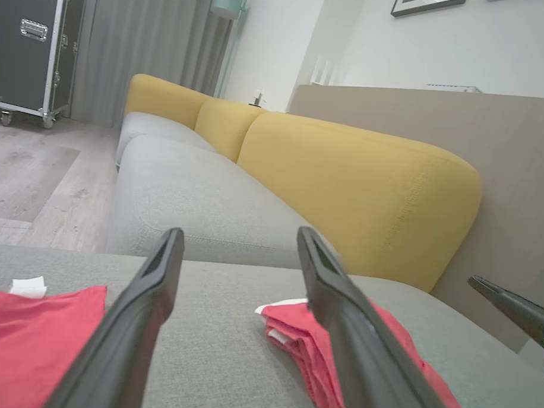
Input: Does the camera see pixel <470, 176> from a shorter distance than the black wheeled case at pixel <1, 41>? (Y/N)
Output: Y
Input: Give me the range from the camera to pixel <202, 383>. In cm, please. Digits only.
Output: 21
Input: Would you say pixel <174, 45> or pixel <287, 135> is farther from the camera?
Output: pixel <174, 45>
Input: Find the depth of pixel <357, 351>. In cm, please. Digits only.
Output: 7
